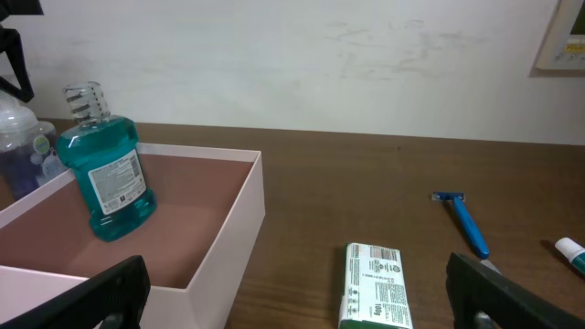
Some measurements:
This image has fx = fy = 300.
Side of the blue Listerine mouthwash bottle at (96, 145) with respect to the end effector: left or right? left
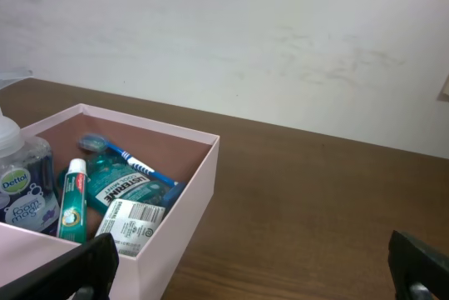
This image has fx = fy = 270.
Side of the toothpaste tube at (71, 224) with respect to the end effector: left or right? left
